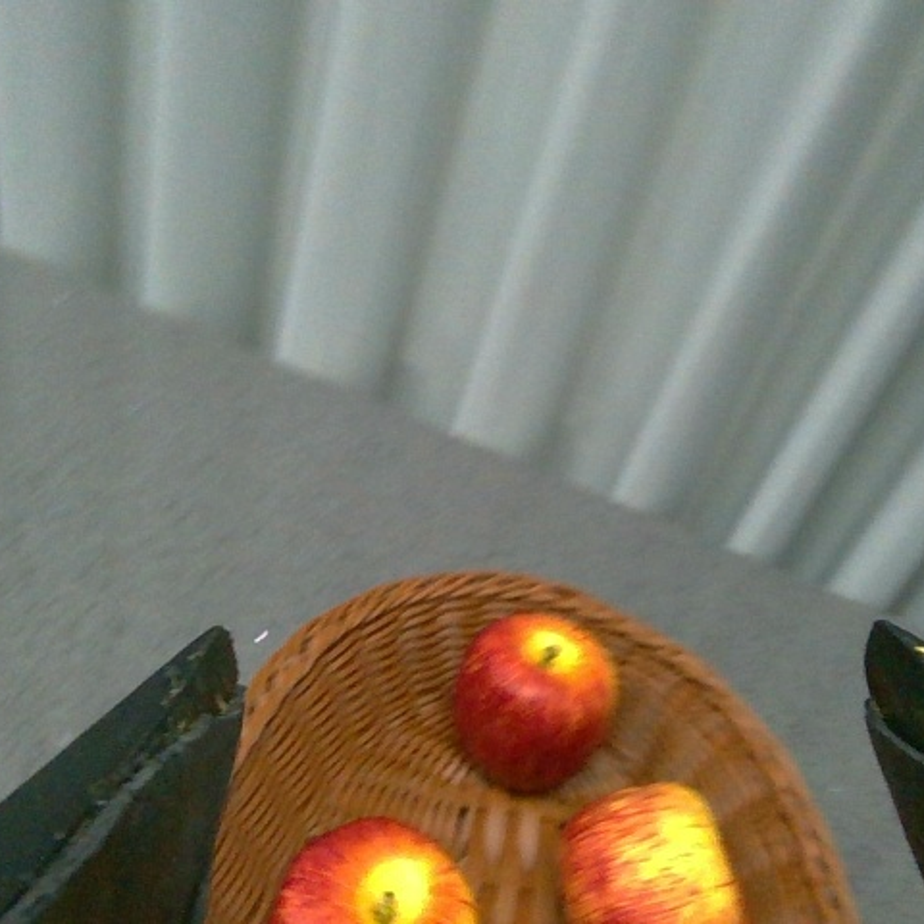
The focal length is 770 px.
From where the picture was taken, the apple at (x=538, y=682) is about thirty-two centimetres away.
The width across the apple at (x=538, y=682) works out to eight centimetres.
